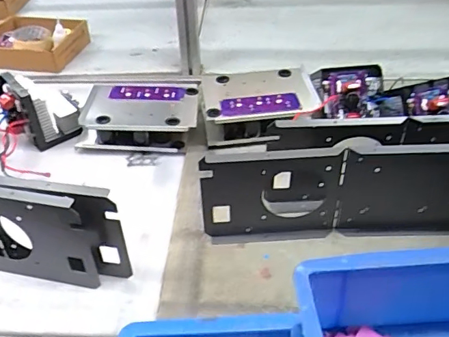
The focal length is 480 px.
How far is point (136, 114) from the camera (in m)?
0.839
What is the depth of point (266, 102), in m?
0.853
